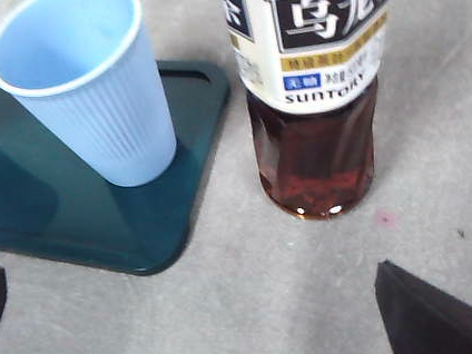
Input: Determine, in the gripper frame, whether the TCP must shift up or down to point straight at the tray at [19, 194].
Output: down
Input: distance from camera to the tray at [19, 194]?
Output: 33.7 cm
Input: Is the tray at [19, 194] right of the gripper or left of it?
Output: left
